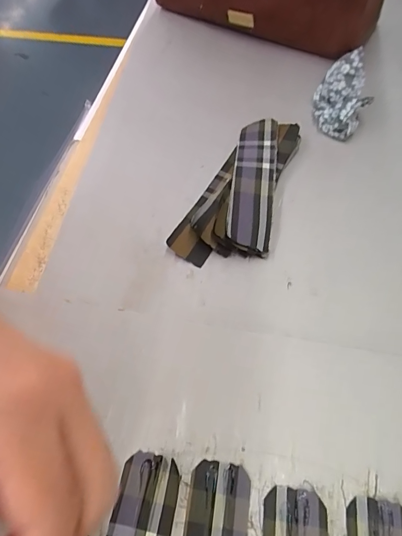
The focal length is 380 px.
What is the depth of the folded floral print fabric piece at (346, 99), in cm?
34.7
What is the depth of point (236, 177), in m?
0.298
